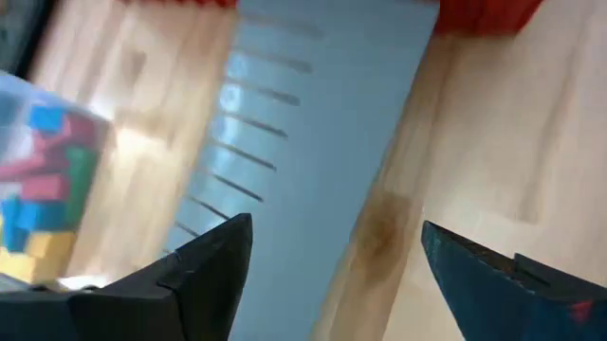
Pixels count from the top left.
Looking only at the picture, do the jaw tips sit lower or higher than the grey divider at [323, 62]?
lower
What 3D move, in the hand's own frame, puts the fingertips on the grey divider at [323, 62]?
0.6 cm to the right, 5.5 cm up, 21.1 cm forward
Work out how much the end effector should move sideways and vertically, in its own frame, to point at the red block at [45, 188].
30.5 cm to the left, 7.7 cm down
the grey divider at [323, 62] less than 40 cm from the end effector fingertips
yes
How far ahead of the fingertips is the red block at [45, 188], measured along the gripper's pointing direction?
roughly 21.8 cm
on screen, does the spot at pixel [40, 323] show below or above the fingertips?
below
